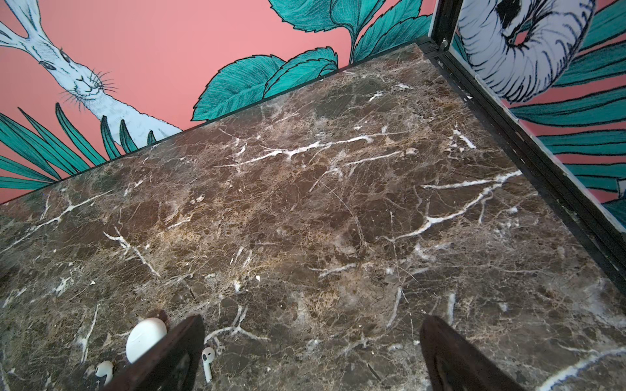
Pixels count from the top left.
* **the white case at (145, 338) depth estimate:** 27.6 cm
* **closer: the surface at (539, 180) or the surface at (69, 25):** The surface at (539, 180)
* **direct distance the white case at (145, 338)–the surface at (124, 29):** 43.3 cm
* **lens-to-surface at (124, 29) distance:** 34.8 cm
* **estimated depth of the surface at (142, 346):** 27.4 cm
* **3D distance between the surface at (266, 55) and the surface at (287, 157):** 20.7 cm
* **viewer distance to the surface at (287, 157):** 37.3 cm
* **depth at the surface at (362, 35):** 43.2 cm
